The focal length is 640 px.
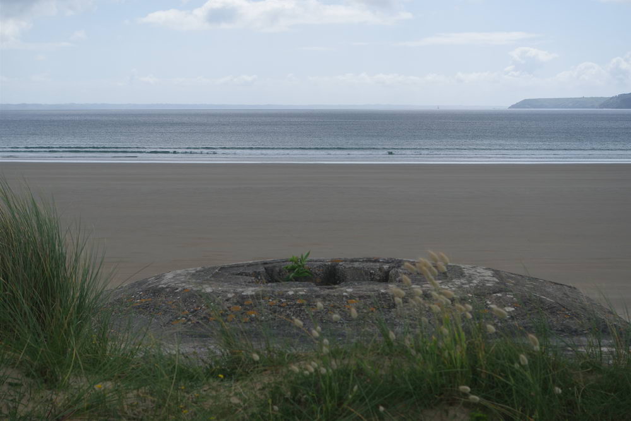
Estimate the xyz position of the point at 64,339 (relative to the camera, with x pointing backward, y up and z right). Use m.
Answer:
(-3.21, -0.65, -1.26)

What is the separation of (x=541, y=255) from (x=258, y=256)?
371 cm

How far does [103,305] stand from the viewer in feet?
11.9

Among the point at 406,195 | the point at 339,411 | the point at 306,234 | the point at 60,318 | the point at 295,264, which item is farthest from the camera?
the point at 406,195

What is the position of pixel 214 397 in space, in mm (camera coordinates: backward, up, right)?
(-2865, -839, -452)

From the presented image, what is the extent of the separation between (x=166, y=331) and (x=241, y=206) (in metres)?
8.68

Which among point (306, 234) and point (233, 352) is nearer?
point (233, 352)

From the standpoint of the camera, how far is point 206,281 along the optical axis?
4.77 m

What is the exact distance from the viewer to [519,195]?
1436cm

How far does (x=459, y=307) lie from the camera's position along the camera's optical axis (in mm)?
2643

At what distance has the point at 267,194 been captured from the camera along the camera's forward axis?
558 inches

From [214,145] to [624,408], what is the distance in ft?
154

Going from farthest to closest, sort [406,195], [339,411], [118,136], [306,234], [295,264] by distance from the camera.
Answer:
[118,136]
[406,195]
[306,234]
[295,264]
[339,411]

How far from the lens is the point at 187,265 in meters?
7.87

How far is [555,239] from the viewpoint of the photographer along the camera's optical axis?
9430 millimetres

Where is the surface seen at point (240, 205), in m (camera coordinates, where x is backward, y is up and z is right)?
(-12.56, 0.10, -1.47)

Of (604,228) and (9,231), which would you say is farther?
(604,228)

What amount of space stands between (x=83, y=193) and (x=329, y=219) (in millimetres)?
6521

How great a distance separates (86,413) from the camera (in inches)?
109

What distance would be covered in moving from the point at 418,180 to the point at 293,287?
513 inches

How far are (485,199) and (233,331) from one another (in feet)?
35.2

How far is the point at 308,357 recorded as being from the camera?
3184 mm

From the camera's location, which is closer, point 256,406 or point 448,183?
point 256,406
